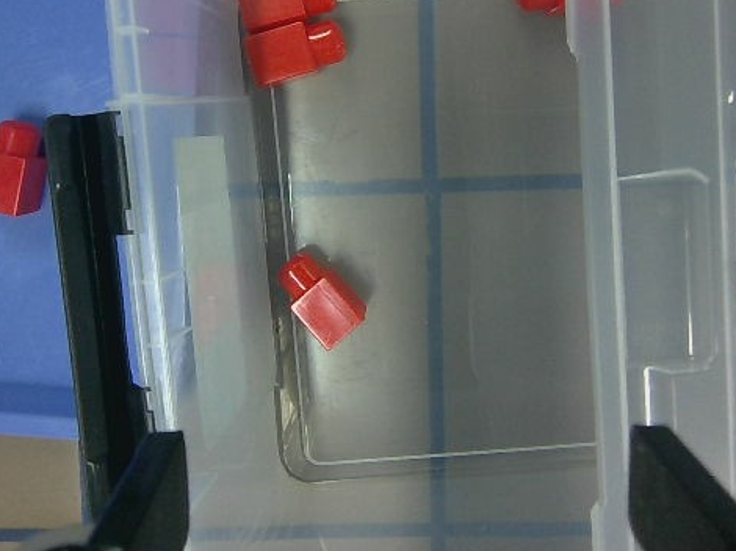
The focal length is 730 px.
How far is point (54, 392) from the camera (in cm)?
48.5
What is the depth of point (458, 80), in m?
0.463
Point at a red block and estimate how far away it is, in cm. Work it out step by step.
Location: (10, 172)
Opposite edges: (3, 214), (19, 121)
Size in the image = √((19 - 3)² + (214 - 121)²) = 94 px
Real size ≈ 5.8 cm
Distance = focal length × real size / size in the image = 730 × 5.8 / 94 = 45.0 cm
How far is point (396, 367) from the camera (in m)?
0.480
